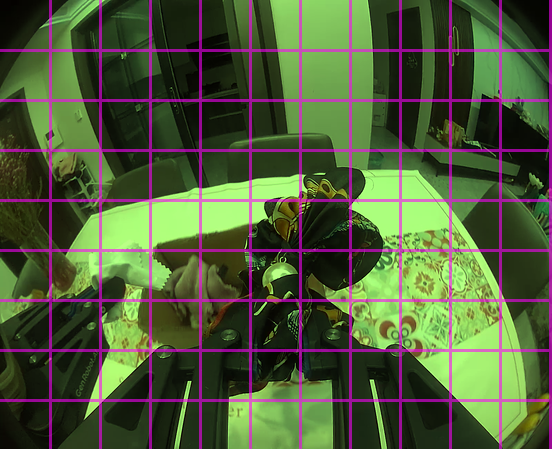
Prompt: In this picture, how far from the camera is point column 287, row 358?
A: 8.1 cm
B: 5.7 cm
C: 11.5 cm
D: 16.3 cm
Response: A

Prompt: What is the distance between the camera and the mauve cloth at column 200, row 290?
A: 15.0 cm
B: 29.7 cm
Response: B

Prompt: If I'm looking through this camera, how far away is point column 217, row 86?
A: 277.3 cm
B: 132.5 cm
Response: A

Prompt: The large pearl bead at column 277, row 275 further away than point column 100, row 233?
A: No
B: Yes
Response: A

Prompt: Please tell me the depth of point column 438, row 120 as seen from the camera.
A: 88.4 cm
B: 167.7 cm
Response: B

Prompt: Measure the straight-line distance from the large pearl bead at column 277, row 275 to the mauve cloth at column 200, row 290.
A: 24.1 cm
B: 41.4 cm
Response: A

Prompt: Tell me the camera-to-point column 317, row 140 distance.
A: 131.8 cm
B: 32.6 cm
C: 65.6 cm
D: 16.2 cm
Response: C

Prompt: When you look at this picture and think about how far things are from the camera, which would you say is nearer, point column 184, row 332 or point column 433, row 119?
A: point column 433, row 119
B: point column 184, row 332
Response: B

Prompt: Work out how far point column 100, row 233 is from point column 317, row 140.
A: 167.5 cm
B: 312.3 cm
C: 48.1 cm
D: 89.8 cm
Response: D

